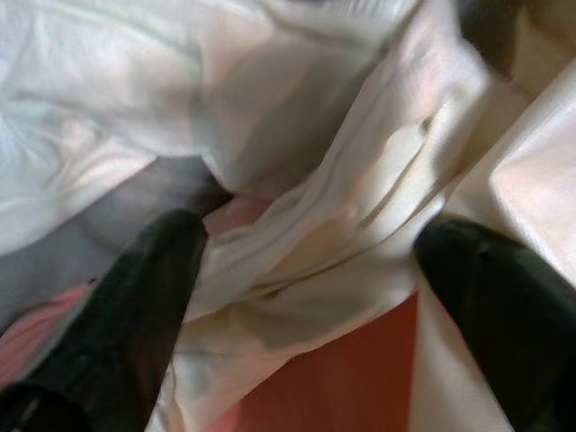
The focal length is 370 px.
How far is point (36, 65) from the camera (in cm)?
13.9
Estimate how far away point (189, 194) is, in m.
0.192
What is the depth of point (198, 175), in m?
0.190
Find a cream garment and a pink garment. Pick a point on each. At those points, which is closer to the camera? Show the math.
Cream garment: at (281, 290), depth ≈ 10.8 cm
Pink garment: at (22, 339), depth ≈ 18.8 cm
Depths: 10.8 < 18.8
Closer to the camera: cream garment
